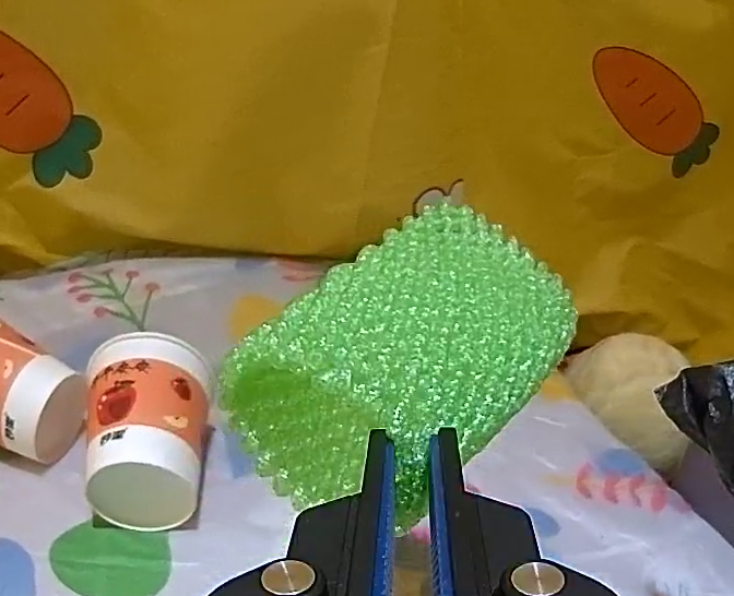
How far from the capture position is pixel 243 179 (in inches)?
18.80

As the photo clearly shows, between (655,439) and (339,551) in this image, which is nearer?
(339,551)

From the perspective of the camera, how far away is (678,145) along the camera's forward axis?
0.59 meters

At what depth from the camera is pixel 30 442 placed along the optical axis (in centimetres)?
30.0

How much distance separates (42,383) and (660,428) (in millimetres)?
445

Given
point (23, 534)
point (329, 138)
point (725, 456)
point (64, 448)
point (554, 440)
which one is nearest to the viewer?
point (725, 456)

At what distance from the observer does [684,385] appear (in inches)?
7.54

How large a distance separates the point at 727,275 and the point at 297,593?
0.70 metres

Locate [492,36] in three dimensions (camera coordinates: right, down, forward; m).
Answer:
(0.097, -0.206, 0.490)

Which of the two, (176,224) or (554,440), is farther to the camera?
(176,224)

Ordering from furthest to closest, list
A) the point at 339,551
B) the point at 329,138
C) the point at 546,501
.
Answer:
the point at 329,138, the point at 546,501, the point at 339,551

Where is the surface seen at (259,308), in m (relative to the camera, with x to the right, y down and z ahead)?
(-0.077, 0.007, 0.472)

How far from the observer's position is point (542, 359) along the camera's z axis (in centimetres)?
16.3

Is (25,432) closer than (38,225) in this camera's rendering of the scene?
Yes

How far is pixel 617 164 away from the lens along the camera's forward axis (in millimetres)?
593

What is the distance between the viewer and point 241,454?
1.185ft

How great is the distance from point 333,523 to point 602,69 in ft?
1.83

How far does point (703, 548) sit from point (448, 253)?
0.27 meters

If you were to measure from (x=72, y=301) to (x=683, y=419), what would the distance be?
1.334 feet

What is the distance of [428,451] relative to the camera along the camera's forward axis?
0.12 metres

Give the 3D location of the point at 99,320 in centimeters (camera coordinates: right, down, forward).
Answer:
(-18.5, 1.6, 43.5)

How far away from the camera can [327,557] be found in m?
0.08

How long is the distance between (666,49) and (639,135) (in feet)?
0.29
